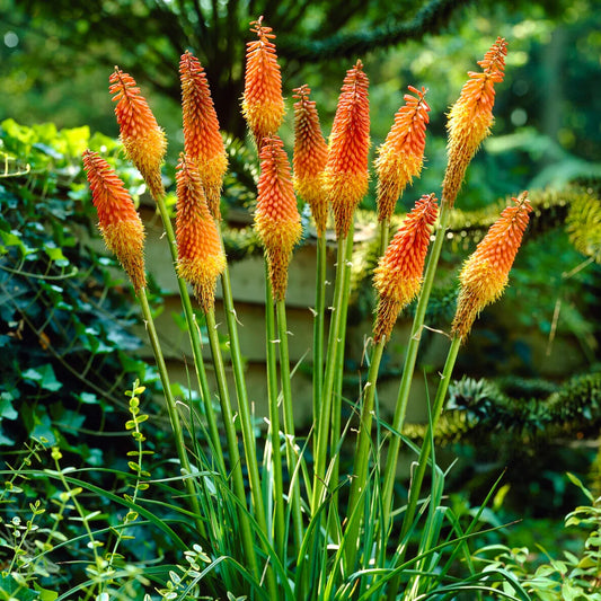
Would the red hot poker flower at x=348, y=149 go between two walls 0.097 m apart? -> yes
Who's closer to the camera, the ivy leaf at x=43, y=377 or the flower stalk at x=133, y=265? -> the flower stalk
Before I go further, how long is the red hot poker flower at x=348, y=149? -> 0.26 m
